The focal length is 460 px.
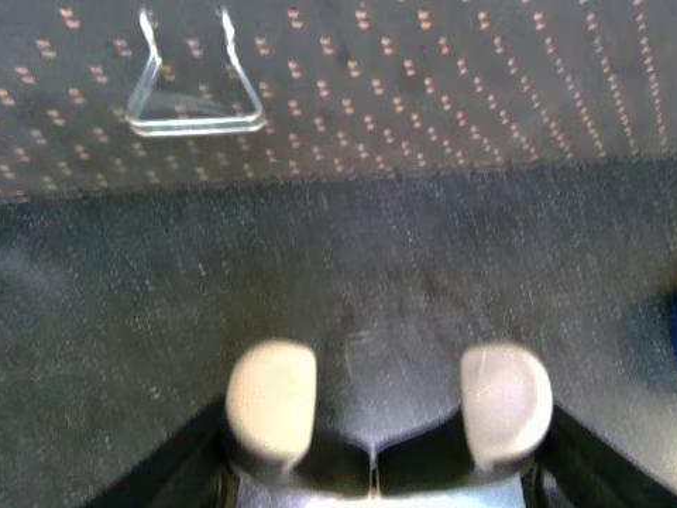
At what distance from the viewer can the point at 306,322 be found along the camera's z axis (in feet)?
0.836

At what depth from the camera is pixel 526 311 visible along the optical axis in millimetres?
272

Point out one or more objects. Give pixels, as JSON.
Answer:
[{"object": "pliers", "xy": [272, 409]}, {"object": "wire hook", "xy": [198, 126]}]

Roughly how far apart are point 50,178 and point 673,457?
39.2 cm

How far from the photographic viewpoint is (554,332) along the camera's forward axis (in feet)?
0.889

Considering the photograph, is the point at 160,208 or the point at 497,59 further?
the point at 160,208

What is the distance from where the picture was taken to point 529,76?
9.29 inches

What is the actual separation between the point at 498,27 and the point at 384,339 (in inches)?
6.63

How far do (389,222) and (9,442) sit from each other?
222mm

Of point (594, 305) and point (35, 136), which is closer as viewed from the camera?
point (35, 136)

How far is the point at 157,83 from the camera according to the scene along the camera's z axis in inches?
8.28

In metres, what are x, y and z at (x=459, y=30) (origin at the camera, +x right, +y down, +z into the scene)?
(0.055, -0.102, 0.205)

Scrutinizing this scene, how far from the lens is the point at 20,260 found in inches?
9.71

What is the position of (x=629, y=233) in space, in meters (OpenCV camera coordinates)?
(0.197, -0.014, 0.294)

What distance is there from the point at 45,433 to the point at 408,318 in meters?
0.191

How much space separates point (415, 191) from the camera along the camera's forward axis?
282 mm

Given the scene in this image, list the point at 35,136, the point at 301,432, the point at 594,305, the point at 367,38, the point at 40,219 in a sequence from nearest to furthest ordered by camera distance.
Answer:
the point at 301,432 → the point at 367,38 → the point at 35,136 → the point at 40,219 → the point at 594,305

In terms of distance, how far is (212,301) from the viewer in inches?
9.92
